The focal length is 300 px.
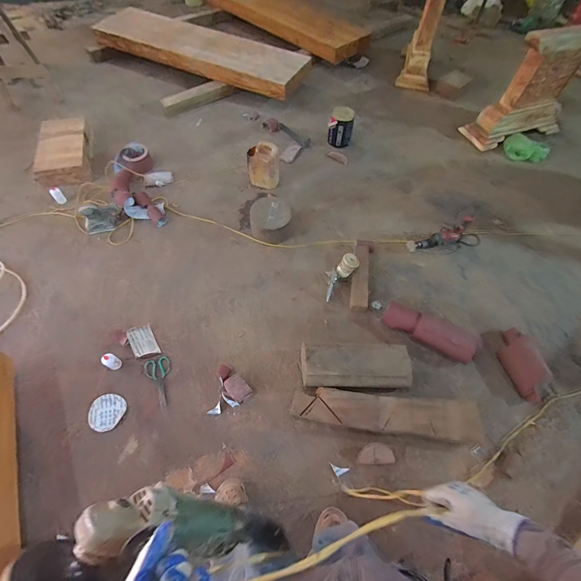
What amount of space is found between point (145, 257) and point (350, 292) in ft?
3.791

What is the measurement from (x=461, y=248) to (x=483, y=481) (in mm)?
1221

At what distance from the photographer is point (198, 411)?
1316mm

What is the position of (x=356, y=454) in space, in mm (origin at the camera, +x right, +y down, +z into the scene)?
(280, 690, 1234)

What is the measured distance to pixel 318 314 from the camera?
1.564 metres

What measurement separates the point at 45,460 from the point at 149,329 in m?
0.634

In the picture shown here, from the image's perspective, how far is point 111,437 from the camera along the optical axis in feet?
4.085

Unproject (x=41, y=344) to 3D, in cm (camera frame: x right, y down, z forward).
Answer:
(-114.4, 25.1, 140.8)

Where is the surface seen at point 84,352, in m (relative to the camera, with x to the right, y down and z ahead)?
(-0.943, 0.290, 1.399)

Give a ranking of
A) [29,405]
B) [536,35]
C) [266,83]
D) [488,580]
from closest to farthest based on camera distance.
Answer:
[488,580], [29,405], [536,35], [266,83]

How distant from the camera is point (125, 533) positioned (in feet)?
1.244

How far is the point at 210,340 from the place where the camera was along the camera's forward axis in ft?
4.892

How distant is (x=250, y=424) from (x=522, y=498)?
1.146 metres

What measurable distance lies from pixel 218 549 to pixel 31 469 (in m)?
1.164

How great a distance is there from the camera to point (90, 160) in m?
2.071

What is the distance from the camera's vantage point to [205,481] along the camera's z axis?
117.6 cm

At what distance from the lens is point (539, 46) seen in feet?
5.668

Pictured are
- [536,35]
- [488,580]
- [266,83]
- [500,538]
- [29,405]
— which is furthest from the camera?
[266,83]

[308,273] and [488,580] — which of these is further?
[308,273]

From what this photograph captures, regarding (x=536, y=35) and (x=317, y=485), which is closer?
(x=317, y=485)

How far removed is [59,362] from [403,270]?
1.774 meters

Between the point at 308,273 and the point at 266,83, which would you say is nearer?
the point at 308,273

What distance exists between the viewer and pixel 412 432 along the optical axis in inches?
48.64
